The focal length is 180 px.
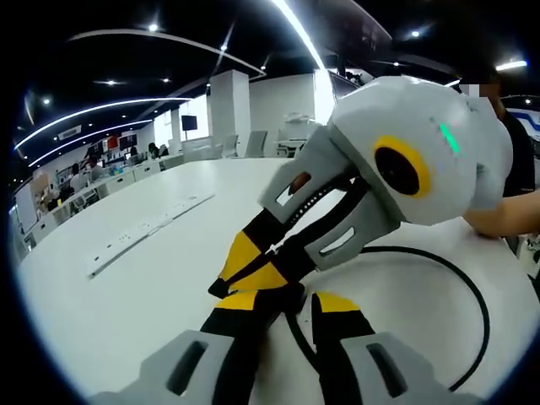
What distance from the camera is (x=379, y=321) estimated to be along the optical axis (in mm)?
96

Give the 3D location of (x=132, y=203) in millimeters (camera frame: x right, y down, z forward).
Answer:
(-400, -12, 357)

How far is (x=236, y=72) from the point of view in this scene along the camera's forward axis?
10.942 ft

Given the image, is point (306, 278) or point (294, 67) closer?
point (306, 278)

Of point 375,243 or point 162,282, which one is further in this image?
point 375,243

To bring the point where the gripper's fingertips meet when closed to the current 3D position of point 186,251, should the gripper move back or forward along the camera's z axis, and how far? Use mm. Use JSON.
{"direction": "forward", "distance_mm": 61}

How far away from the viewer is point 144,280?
136mm

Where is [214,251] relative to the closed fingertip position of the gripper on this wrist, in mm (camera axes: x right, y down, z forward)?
(-73, -2, 63)

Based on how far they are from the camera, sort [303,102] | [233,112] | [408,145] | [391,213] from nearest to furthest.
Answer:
[408,145]
[391,213]
[233,112]
[303,102]

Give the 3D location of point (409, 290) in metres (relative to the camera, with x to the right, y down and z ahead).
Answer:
(0.110, 0.071, 0.112)

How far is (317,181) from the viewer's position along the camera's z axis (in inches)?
4.13

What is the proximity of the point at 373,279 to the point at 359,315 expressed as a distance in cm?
7.7

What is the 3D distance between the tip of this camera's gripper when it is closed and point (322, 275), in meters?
0.046

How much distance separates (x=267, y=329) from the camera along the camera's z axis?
0.101 m

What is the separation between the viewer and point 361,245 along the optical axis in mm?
106

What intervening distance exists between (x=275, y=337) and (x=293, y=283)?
0.041 meters

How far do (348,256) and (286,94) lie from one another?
16.346 feet

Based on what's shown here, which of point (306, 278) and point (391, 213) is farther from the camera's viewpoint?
point (306, 278)

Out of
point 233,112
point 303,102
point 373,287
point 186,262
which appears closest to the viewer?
point 373,287

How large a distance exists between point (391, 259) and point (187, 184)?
0.513 meters

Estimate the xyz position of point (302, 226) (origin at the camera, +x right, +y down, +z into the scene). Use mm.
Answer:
(27, 23, 227)

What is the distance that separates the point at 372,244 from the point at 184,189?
17.25 inches

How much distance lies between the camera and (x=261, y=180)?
0.446m

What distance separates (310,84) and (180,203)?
187.31 inches

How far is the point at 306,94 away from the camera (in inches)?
152.76

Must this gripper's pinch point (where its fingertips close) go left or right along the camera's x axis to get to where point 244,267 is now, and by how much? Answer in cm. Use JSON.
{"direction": "left", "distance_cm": 2.4}

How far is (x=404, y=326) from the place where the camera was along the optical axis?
0.275ft
